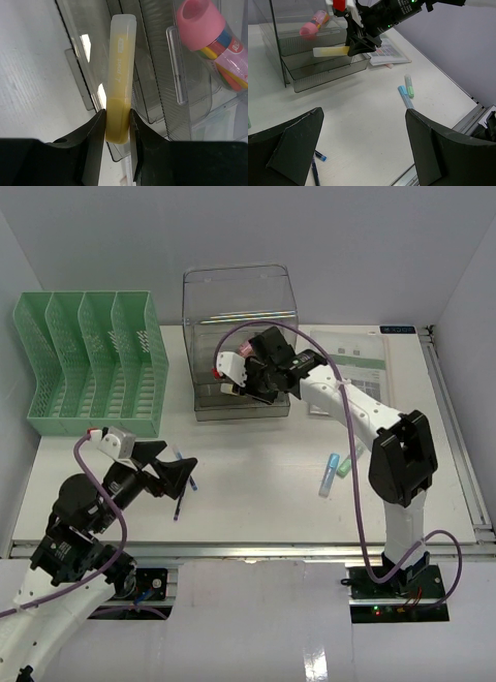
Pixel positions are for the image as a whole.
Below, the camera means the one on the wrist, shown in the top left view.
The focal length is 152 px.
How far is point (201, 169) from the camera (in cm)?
3.0
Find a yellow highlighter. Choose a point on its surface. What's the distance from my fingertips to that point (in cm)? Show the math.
Where the fingertips would meet: pixel (117, 112), depth ≈ 14.9 cm
Yellow highlighter: pixel (122, 77), depth ≈ 12.9 cm
Forward = object depth − fingertip depth = 12.9 − 14.9 = -2.0 cm
Right of the fingertips ≈ 0.4 cm
Down from the fingertips ≈ -3.2 cm
Distance = √(forward² + right² + down²) = √((-2.0)² + 0.4² + (-3.2)²) = 3.8 cm
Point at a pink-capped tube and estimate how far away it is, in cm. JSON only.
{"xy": [205, 27], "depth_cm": 13.3}
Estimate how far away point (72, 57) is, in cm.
24.3
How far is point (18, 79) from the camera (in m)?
0.225
